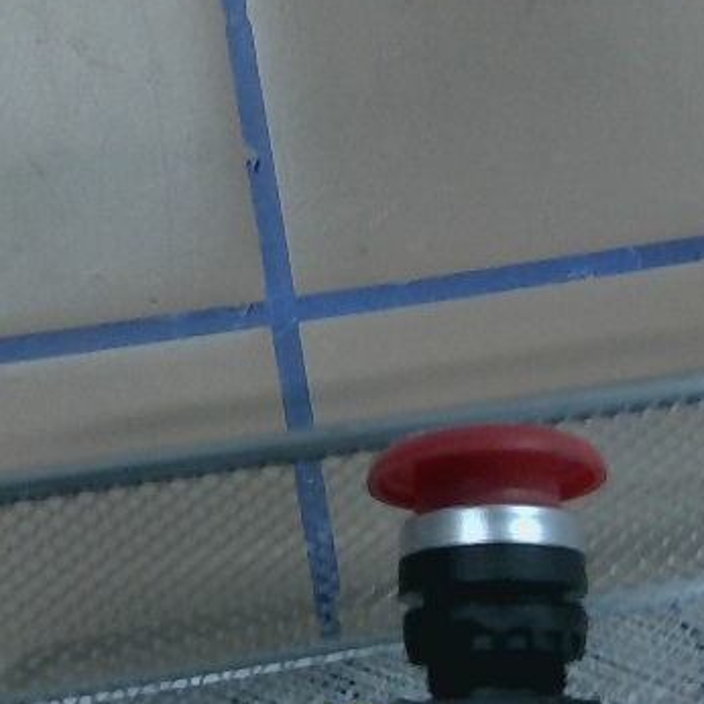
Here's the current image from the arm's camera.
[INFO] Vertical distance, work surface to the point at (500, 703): 7.9 inches
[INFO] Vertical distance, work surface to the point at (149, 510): 0.0 inches
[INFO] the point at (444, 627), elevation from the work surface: 7.5 inches
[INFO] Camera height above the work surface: 13.7 inches
